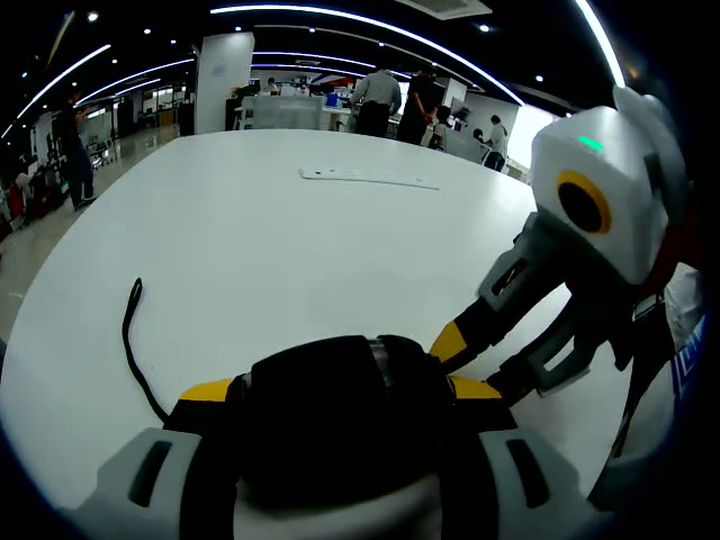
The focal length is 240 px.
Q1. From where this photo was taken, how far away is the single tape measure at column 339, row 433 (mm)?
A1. Approximately 49mm

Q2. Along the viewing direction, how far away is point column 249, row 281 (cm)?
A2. Approximately 18cm

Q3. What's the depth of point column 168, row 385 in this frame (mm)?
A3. Approximately 103mm

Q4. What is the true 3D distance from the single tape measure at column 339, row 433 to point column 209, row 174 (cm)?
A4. Approximately 43cm

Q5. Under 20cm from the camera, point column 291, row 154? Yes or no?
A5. No

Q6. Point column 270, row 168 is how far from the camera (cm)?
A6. Approximately 39cm

